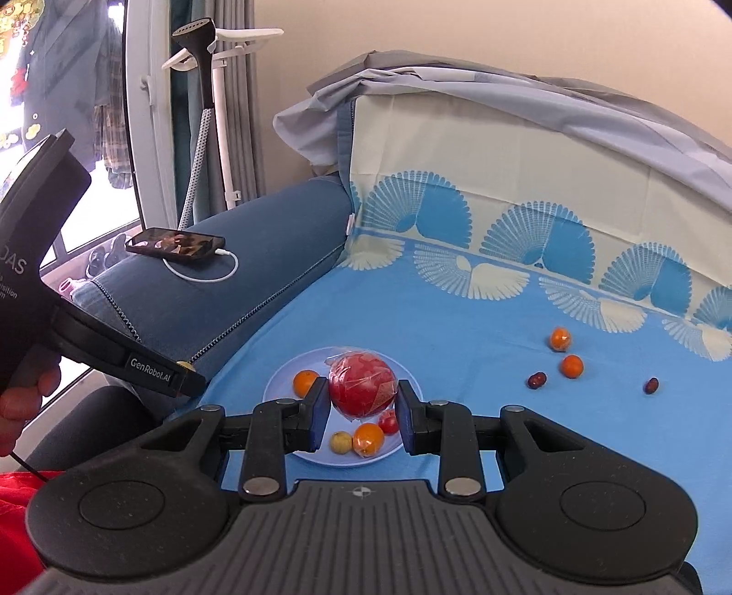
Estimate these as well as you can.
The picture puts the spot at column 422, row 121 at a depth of 0.694 m.
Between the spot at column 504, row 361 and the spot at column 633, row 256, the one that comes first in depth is the spot at column 504, row 361.
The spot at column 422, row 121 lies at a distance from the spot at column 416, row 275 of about 0.360 m.
